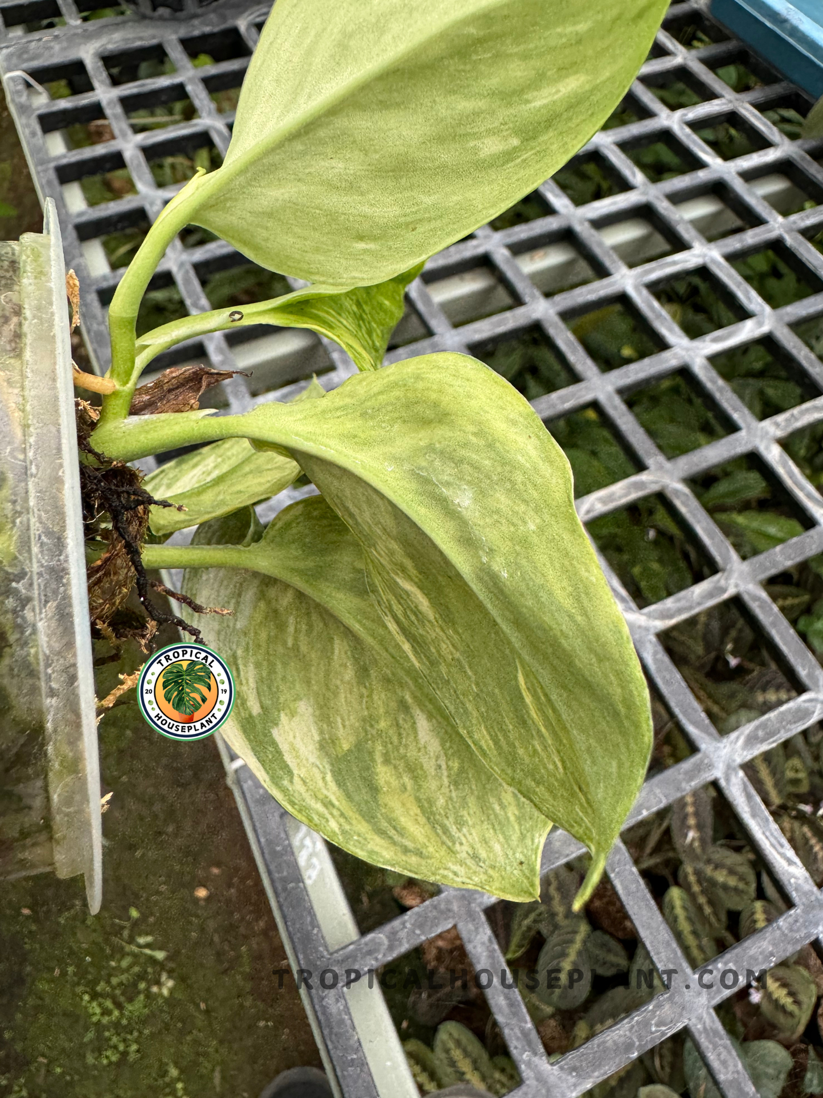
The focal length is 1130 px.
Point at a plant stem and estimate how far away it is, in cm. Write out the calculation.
Pixel: (135, 296)
Edges: (102, 423), (194, 177)
Size in the image = sqrt((194 - 102)^2 + (423 - 177)^2) = 263 px
Physical size ≈ 5.3 cm
Distance from the camera = focal length * physical size / size in the image = 1130 * 5.3 / 263 = 22.8 cm
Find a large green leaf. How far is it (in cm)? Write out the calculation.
Pixel: (476, 582)
Edges: (358, 375), (621, 824)
Size in the image = sqrt((621 - 358)^2 + (824 - 375)^2) = 520 px
Physical size ≈ 8.7 cm
Distance from the camera = focal length * physical size / size in the image = 1130 * 8.7 / 520 = 18.9 cm
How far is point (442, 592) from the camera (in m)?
0.195
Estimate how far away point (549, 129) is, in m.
0.212
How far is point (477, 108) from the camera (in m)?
0.209
